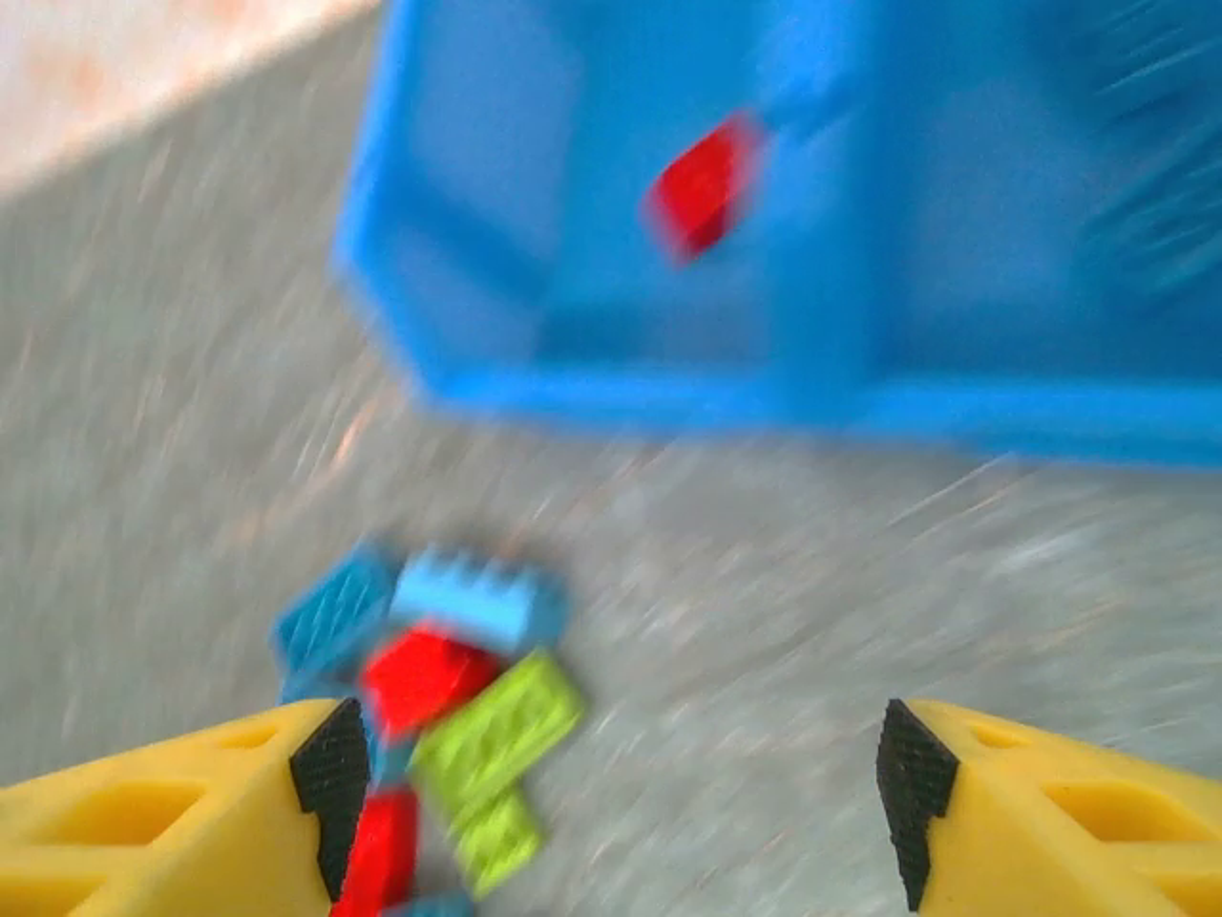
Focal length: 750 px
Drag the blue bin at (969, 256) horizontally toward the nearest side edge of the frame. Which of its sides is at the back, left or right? left
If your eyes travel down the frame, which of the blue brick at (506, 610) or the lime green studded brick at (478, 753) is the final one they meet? the lime green studded brick
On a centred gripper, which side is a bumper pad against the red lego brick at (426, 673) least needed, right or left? right
